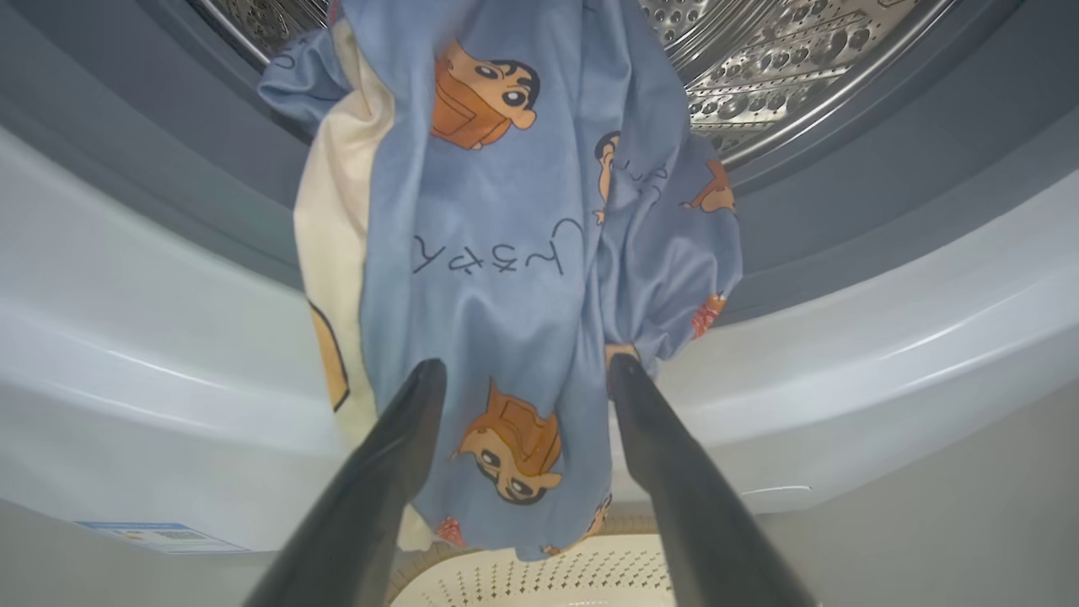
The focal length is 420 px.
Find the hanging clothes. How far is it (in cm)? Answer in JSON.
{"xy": [506, 210], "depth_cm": 12.5}
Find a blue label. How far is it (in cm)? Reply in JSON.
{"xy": [159, 535], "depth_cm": 26.7}
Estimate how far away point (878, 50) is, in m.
0.162
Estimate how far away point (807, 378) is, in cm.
20.0
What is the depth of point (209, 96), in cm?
11.1
